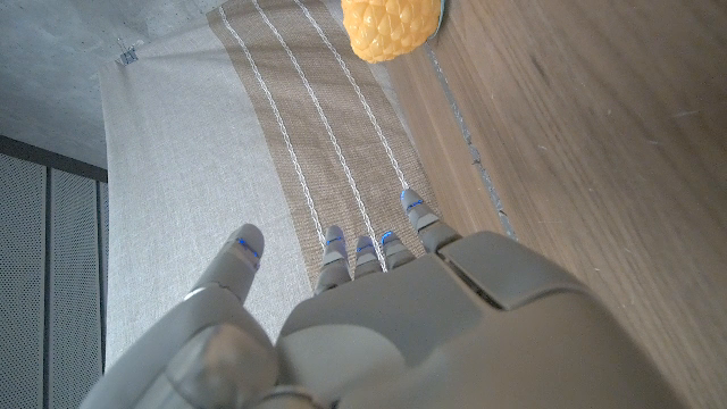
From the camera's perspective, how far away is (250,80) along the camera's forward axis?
69.6 centimetres

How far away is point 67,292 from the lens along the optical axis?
3.528 ft

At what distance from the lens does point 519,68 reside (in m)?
0.175

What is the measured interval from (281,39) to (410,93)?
0.470 m

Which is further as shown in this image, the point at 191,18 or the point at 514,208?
the point at 191,18

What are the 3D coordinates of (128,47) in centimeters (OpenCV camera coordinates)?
(-77.9, -51.1, 86.6)

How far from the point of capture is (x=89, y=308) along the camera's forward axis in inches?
44.14

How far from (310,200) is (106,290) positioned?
1306 millimetres

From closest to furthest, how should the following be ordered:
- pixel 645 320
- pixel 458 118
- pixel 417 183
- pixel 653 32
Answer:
pixel 653 32 → pixel 645 320 → pixel 458 118 → pixel 417 183

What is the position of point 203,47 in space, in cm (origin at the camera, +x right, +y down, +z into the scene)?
(-46.7, -45.5, 77.1)

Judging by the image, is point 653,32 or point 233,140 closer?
point 653,32

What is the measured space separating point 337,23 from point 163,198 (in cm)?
62.4

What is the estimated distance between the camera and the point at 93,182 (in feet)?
4.252

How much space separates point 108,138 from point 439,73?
3.015 feet

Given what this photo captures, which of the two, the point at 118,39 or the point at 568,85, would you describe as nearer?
the point at 568,85

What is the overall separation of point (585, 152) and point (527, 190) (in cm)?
6.8

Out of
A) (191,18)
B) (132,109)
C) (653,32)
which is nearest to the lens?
(653,32)

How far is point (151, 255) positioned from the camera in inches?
23.97

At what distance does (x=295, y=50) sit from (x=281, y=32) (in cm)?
8.2

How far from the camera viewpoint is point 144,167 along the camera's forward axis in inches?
26.93

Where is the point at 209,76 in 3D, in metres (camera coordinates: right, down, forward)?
(-0.426, -0.353, 0.730)

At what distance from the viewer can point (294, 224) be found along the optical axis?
1.856ft

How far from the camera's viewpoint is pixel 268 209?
587 mm
